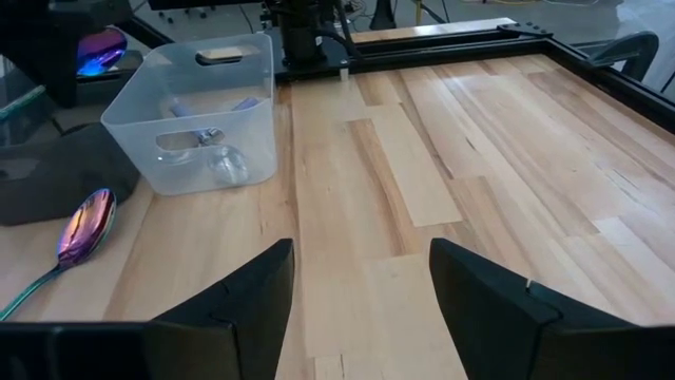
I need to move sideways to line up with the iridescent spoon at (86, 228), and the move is 213mm left.
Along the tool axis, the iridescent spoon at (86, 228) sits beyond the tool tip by 150mm.
